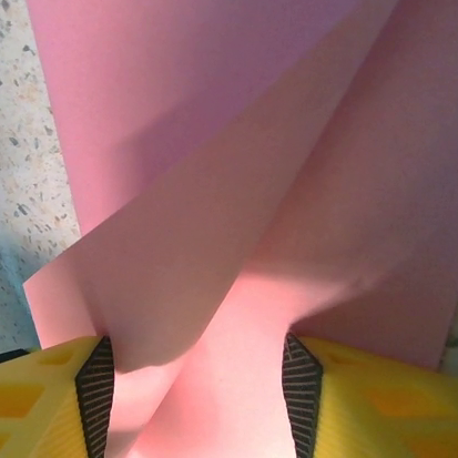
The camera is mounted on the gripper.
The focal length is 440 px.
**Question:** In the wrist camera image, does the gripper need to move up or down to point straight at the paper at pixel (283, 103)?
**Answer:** up

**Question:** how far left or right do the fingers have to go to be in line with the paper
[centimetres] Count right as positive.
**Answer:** +1.3

